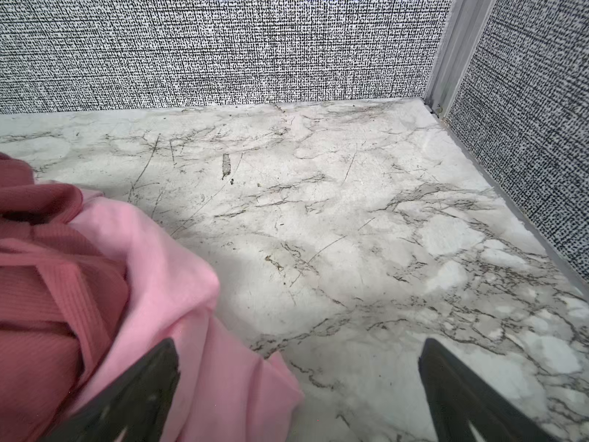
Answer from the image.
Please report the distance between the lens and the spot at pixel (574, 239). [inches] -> 9.7 inches.
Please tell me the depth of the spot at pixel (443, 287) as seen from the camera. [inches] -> 7.5 inches.
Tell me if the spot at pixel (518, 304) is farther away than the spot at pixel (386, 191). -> No.
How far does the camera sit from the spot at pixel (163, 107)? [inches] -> 15.3 inches.
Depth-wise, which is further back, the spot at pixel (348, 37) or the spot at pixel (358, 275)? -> The spot at pixel (348, 37).
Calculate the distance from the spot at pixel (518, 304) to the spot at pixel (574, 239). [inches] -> 5.7 inches.
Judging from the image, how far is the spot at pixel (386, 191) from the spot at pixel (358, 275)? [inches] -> 4.0 inches.
